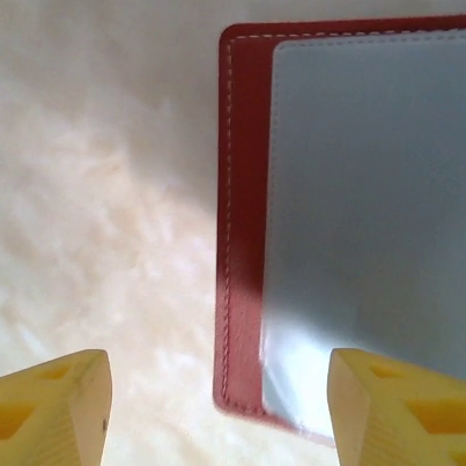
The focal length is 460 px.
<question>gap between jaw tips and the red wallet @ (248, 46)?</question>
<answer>7.1 centimeters.</answer>
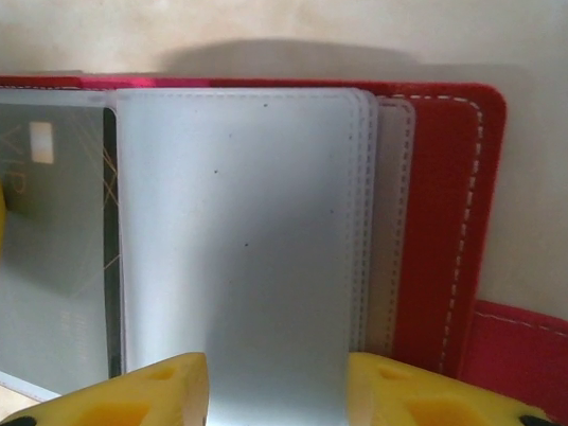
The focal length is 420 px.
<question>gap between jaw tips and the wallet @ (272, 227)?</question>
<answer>3.4 centimeters.</answer>
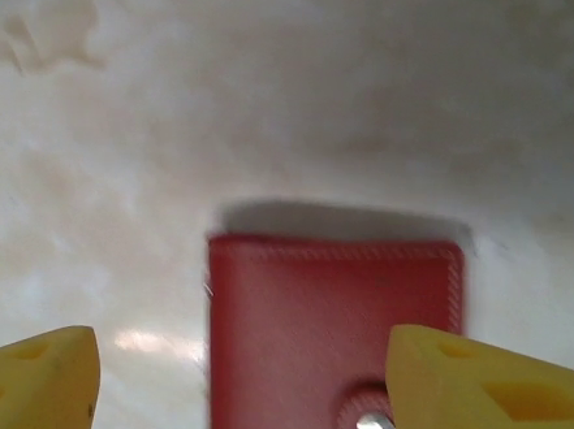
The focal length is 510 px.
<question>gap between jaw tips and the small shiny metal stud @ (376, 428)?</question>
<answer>7.6 centimeters.</answer>
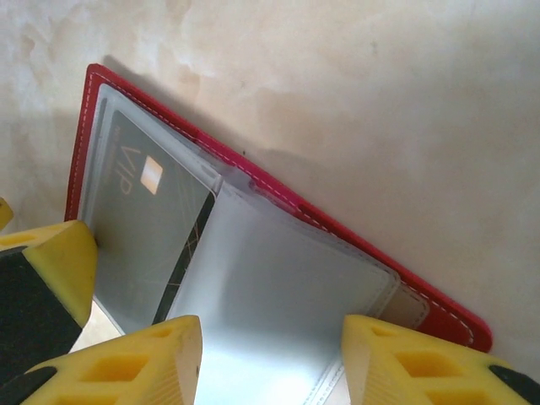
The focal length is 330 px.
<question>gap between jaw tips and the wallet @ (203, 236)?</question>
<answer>3.6 centimeters.</answer>
